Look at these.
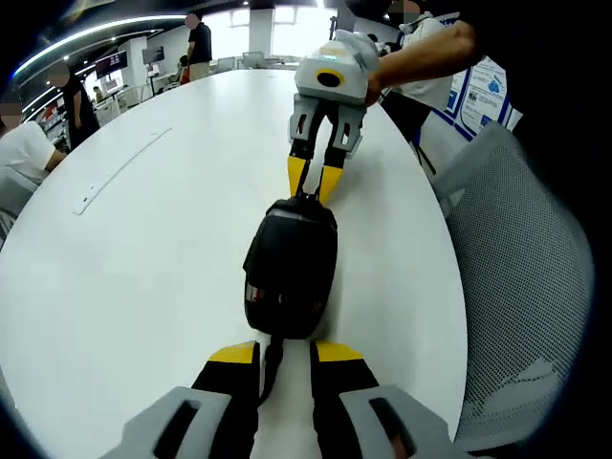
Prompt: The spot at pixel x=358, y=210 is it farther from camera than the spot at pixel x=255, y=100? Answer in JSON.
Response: {"value": false}

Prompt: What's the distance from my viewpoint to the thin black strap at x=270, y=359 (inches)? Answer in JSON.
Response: {"value_in": 5.1}

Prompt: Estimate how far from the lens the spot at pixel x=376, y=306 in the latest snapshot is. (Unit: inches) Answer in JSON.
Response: {"value_in": 6.7}

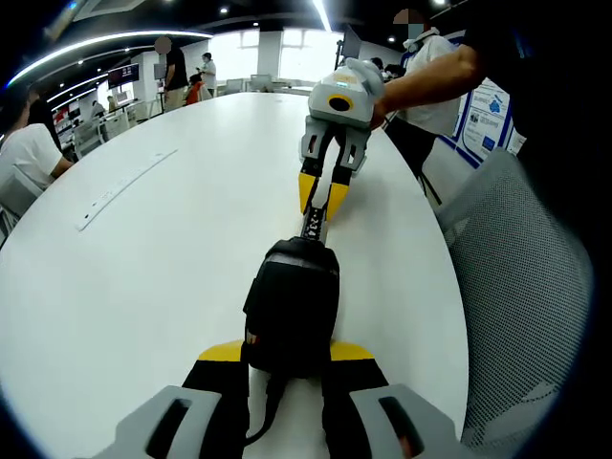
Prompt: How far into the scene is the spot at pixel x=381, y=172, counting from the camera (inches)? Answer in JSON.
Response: {"value_in": 15.5}

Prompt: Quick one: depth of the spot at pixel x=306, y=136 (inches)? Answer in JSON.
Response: {"value_in": 9.5}

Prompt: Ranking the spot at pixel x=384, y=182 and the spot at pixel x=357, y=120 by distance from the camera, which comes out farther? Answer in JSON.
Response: {"value": "spot at pixel x=384, y=182"}

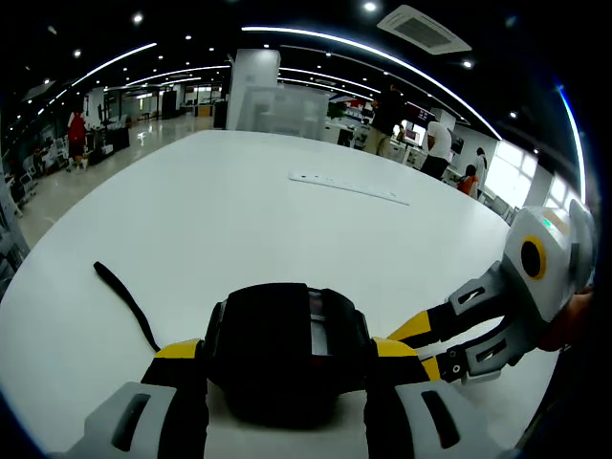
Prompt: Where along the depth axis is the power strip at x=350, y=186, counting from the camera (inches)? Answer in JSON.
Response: {"value_in": 16.8}

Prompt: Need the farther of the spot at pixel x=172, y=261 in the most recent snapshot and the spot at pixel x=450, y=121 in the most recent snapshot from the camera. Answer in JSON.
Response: {"value": "spot at pixel x=450, y=121 in the most recent snapshot"}

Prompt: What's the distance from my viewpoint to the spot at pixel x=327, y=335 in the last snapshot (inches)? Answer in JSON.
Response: {"value_in": 2.9}

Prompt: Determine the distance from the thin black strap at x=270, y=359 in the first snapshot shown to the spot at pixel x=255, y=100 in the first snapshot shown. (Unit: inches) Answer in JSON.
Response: {"value_in": 25.4}

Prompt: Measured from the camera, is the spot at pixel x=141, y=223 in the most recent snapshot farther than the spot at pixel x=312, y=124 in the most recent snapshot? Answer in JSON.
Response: {"value": false}

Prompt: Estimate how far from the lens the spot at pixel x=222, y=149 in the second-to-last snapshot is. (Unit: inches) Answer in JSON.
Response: {"value_in": 15.8}

